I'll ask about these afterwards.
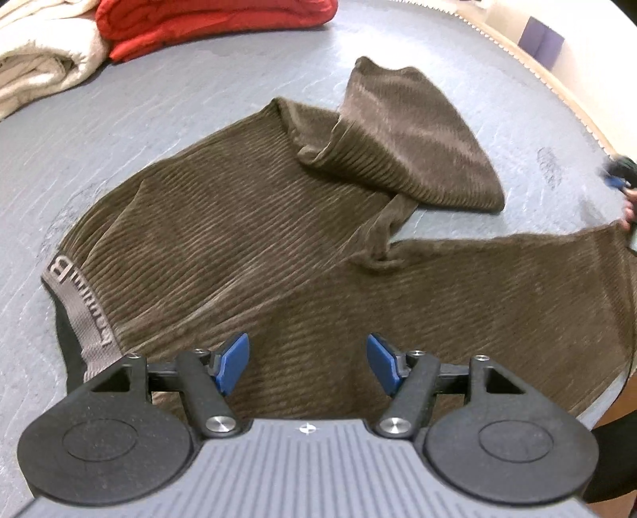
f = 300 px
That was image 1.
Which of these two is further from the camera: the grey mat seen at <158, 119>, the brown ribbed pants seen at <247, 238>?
grey mat

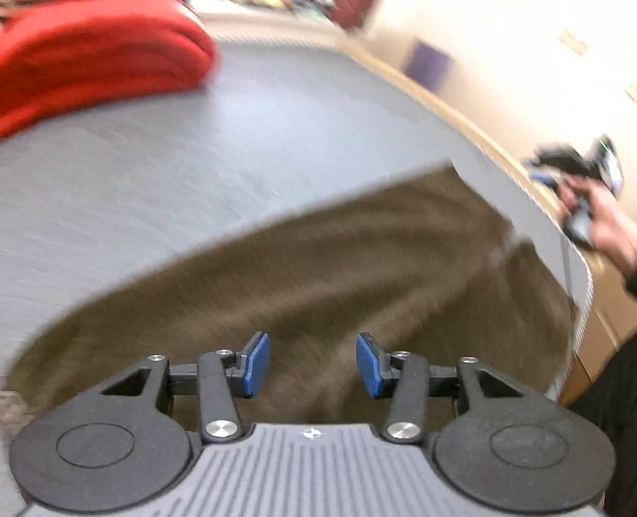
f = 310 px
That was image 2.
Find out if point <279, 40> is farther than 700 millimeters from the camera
yep

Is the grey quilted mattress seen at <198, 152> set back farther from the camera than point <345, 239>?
yep

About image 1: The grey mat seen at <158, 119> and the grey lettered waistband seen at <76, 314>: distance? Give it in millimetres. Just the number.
313

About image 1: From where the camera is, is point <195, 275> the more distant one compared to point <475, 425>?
yep

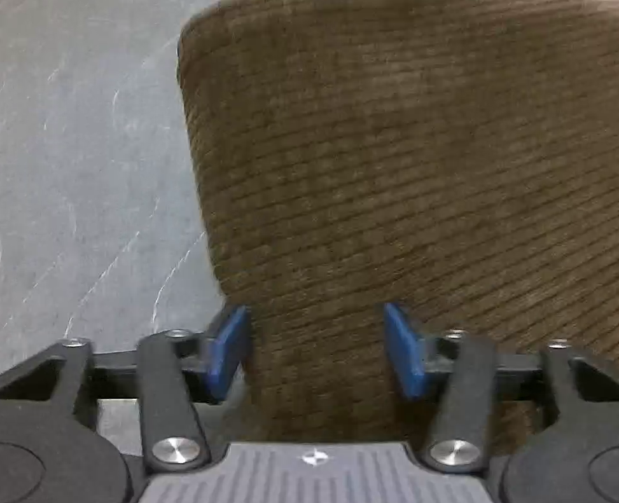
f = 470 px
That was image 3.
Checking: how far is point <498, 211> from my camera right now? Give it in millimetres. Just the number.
151

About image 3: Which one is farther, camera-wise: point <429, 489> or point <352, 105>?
point <352, 105>

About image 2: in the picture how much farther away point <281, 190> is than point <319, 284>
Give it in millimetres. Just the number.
111

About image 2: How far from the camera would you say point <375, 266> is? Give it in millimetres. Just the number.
365

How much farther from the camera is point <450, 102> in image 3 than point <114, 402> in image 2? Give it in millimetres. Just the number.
100

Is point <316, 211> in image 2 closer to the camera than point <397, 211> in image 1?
nope

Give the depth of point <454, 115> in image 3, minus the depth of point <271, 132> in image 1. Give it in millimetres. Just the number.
-164

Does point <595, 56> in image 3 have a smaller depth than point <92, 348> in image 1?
yep

